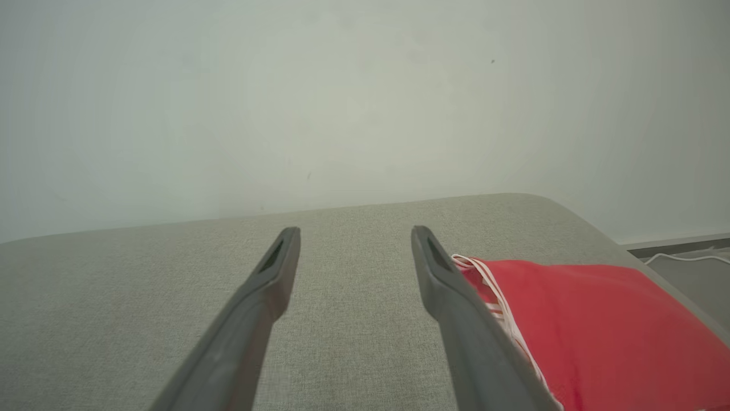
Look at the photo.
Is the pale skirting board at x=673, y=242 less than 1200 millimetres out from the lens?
yes
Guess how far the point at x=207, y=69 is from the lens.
48.9 centimetres
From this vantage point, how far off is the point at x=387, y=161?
58.7 centimetres
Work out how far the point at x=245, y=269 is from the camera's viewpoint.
32.1 centimetres
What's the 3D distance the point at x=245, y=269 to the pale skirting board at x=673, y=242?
109.1 centimetres
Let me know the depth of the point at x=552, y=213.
42.3 centimetres
